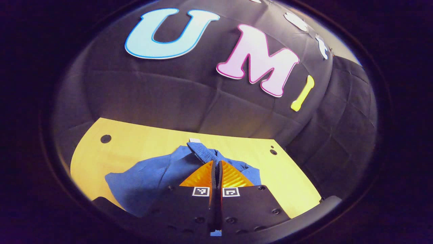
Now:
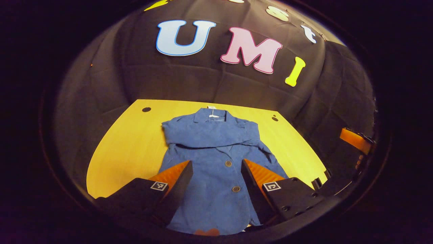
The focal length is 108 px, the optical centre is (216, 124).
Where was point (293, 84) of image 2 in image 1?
[297, 109]
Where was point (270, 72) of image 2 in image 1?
[279, 94]
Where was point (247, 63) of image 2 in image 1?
[253, 79]
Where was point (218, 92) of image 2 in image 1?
[206, 119]
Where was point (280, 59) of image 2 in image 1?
[293, 78]
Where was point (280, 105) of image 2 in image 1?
[277, 132]
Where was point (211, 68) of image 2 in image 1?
[200, 83]
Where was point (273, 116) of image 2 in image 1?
[271, 148]
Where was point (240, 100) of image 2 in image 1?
[234, 129]
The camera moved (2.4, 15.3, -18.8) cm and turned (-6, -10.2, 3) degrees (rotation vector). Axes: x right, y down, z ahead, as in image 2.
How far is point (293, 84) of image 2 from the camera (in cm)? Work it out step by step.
Same point in image 1: (297, 109)
Lens distortion: too large to triangulate
Estimated depth: about 63.4 cm
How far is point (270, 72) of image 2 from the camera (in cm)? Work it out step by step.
Same point in image 1: (279, 94)
Lens distortion: too large to triangulate
Estimated depth: about 56.3 cm
